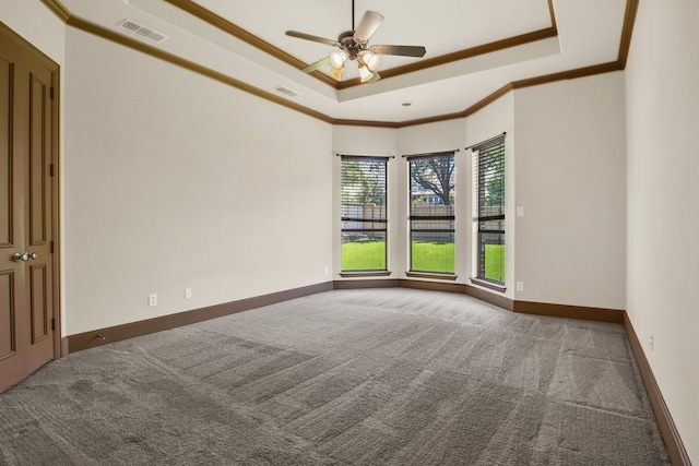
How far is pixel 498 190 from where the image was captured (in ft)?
18.8

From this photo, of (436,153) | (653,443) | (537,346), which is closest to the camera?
(653,443)

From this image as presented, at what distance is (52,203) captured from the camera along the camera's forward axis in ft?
10.8

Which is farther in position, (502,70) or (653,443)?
(502,70)

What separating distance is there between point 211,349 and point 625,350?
3.83 m

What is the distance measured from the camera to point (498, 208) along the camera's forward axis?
18.8 feet

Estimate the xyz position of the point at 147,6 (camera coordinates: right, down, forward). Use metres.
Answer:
(-1.80, -2.03, 3.46)

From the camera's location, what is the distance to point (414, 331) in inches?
169

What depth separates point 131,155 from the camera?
396cm

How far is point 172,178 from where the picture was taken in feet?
14.3

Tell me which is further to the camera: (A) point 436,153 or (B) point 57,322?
(A) point 436,153

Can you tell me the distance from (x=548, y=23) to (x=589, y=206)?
2149 millimetres

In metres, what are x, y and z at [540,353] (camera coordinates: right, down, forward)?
(1.74, 1.10, 3.53)

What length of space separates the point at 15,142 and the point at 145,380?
2.00 meters

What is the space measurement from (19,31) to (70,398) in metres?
2.69

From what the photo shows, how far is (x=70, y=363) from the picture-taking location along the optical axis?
3234mm

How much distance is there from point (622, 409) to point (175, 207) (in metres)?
4.40

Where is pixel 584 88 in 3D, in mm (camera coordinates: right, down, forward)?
(2857, -1750, 4703)

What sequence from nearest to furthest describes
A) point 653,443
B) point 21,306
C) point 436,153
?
1. point 653,443
2. point 21,306
3. point 436,153

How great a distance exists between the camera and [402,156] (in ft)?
23.6

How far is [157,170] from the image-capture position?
13.8 feet

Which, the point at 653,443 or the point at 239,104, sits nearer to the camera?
the point at 653,443

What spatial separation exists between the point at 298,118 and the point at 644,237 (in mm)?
4805
